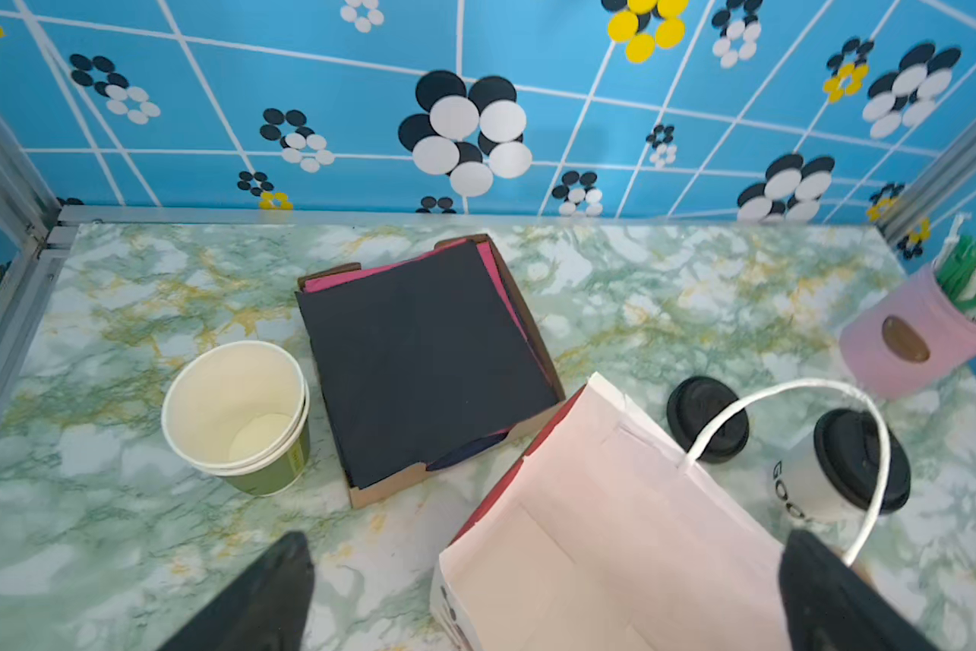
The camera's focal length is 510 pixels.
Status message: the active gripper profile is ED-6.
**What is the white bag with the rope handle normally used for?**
Carrying items

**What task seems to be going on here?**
Packing items into a paper bag

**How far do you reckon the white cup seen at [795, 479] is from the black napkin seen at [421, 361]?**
That's roughly 38.7 centimeters.

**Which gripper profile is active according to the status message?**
The active gripper profile is ED-6.

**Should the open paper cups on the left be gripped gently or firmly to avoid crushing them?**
Gently

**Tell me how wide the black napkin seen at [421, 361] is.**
19.8 centimeters, roughly.

